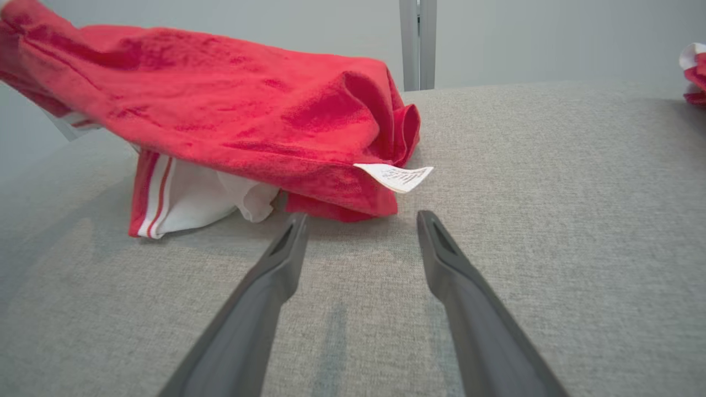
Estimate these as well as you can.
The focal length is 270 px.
- pixel (x=498, y=81) minus the garment at (x=231, y=110) depth: 46 cm
- pixel (x=638, y=300) observed depth: 12 cm
- pixel (x=388, y=348) camera distance: 12 cm
- Distance (the garment at (x=231, y=110), pixel (x=608, y=222)): 22 cm
- pixel (x=585, y=366) to pixel (x=121, y=114) dist: 25 cm
- pixel (x=121, y=114) observed depth: 14 cm
- pixel (x=585, y=366) distance from viewpoint: 11 cm
